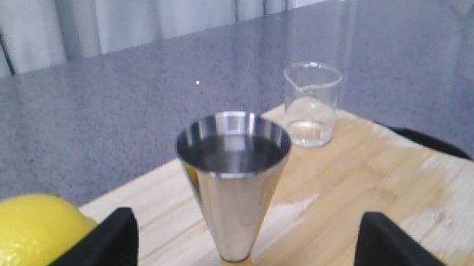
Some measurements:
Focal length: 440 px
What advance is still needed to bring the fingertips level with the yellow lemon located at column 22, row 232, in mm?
75mm
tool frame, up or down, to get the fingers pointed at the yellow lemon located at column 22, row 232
down
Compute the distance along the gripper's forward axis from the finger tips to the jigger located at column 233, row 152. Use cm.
7.6cm
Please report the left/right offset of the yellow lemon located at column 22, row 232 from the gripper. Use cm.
left 10.3cm
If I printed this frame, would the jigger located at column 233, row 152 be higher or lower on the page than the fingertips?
higher
